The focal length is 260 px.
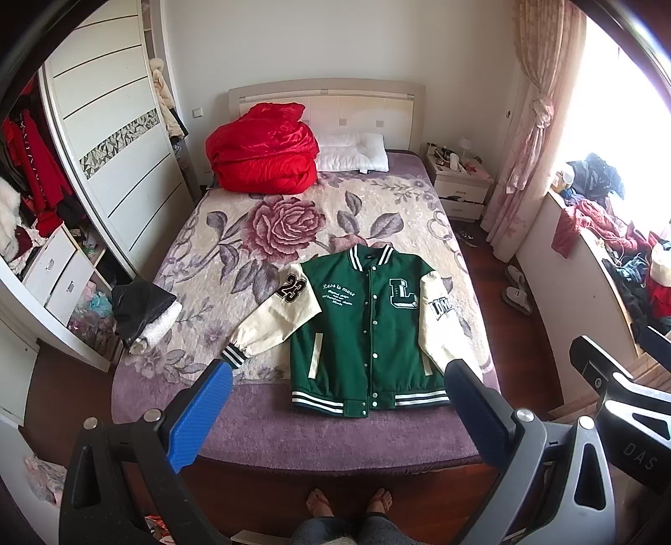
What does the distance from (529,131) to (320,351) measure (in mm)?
1796

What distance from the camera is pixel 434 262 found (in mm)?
1101

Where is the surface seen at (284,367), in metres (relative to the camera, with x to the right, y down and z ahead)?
(-0.171, 0.275, 0.818)

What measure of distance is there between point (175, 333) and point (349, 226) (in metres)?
0.914

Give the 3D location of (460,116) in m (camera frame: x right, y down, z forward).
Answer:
(1.034, -1.405, 1.600)

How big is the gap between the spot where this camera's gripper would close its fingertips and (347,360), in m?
0.736

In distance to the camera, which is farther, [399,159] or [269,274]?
[399,159]

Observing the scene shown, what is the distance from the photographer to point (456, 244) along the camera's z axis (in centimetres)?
119.1

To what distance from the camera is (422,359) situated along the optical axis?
0.843 meters

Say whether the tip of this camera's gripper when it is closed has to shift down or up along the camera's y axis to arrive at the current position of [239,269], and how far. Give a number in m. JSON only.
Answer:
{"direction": "up", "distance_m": 0.106}

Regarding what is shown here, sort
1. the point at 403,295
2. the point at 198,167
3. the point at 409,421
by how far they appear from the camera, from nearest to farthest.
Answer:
the point at 409,421
the point at 403,295
the point at 198,167

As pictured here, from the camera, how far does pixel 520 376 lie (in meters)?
1.207

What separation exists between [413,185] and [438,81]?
102.4 centimetres

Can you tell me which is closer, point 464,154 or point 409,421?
point 409,421

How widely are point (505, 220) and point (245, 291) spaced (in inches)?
73.17

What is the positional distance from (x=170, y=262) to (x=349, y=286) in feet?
2.920

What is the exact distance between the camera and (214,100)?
160.7 cm

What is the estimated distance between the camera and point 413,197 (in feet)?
4.432

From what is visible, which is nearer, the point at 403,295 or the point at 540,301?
the point at 403,295

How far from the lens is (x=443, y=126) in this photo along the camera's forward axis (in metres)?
1.699

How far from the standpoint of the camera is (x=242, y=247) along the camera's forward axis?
1.145 meters

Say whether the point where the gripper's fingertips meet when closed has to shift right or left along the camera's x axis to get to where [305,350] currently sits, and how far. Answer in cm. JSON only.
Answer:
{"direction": "left", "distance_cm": 10.2}

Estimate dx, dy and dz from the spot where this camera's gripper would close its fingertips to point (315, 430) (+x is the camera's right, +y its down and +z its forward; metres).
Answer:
(-0.061, 0.414, 0.573)

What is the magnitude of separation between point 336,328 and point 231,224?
805 mm

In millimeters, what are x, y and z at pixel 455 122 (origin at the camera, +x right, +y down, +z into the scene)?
(996, -1361, 1648)

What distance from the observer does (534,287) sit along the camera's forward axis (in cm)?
148.9

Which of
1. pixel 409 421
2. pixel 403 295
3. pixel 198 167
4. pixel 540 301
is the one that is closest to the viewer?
pixel 409 421
